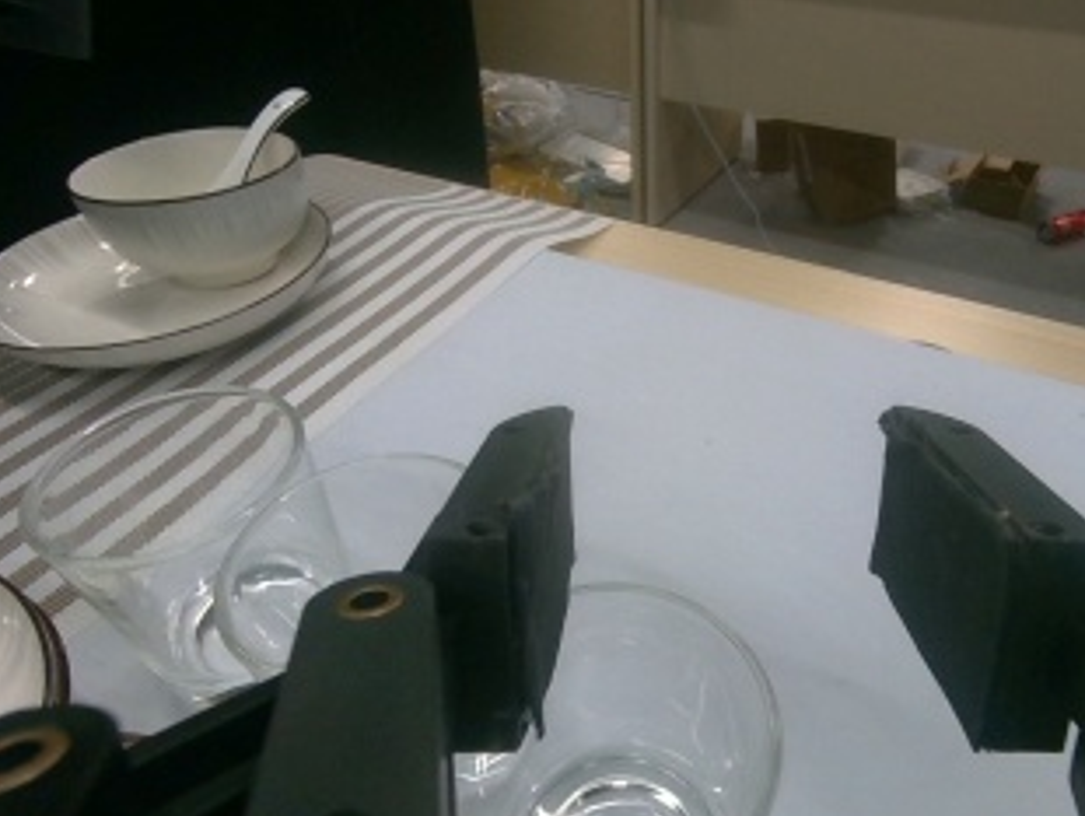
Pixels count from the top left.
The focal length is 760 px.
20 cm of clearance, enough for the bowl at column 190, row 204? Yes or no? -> Yes.
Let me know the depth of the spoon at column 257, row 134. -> 0.448 m.
